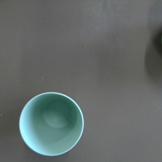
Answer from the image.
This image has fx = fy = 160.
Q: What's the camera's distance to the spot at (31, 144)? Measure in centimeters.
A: roughly 19.1 centimeters
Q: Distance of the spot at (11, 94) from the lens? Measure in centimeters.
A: roughly 26.6 centimeters
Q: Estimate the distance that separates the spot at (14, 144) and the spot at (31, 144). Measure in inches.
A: roughly 3.8 inches
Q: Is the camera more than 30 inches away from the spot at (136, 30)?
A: no
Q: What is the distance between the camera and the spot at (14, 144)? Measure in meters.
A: roughly 0.264 meters
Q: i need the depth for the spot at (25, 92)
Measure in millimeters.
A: roughly 268 millimeters
